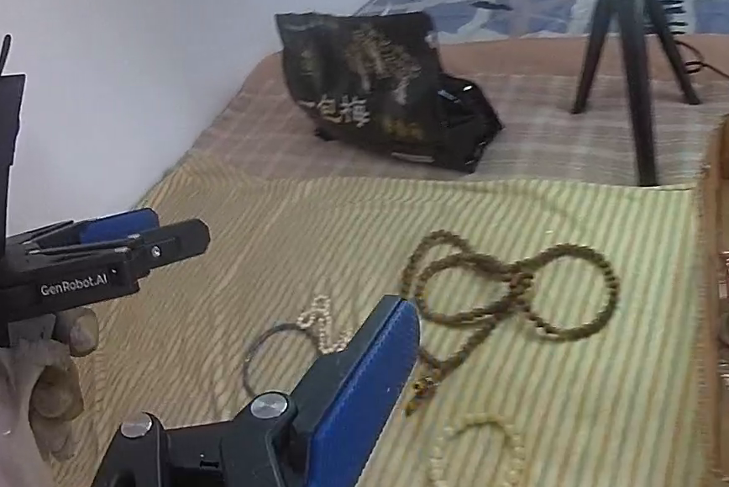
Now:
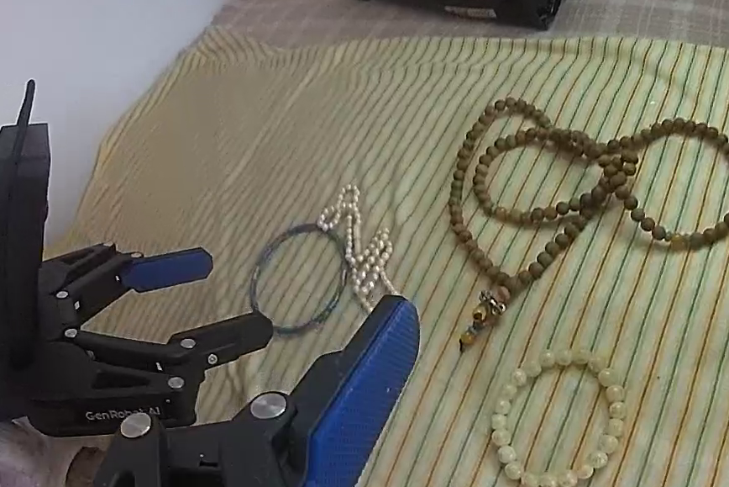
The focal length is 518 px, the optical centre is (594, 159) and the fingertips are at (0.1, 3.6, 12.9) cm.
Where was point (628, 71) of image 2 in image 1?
[532, 207]
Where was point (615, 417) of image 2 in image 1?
[517, 457]
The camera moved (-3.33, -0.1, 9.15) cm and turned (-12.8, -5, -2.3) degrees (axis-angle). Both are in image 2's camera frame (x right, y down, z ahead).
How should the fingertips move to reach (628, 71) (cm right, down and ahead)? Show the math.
In image 1: (532, 207)
Lens distortion: small
Corrected for the turn = (532, 207) rotated by (12.8, 5, 2.3) degrees = (578, 89)
Disparity in x = 578 - 628 = -50 px
Pixels from centre = 578 - 594 = -16 px
Depth = (focal length * move right - pixels from centre * move ahead) / disparity = (518 * (-3.33) - (-16) * 9.15) / (-50) = (-1724.94 - (-146.4)) / (-50) = -1578.54 / (-50) = 31.6 cm
Right of the camera = (x - centre x) * depth / focal length = (628 - 594) * 31.6 / 518 = 2.1 cm
Down from the camera = (y - centre y) * depth / focal length = (71 - 159) * 31.6 / 518 = -5.4 cm
From the fingertips = (right, down, depth) - fingertips = (2.1, -5.4, 31.6) - (0.1, 3.6, 12.9) = (2.0, -9.0, 18.7) cm
Would the fingertips close on that exact spot? no
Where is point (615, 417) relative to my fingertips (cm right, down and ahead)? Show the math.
In image 1: (517, 457)
Lens distortion: too large to triangulate
Depth by eye: about 19.2 cm
Right of the camera: about 0.9 cm
Down from the camera: about 10.5 cm
From the fingertips = (right, down, depth) - fingertips = (0.9, 10.5, 19.2) - (0.1, 3.6, 12.9) = (0.8, 6.9, 6.3) cm
Would the fingertips close on that exact spot? no
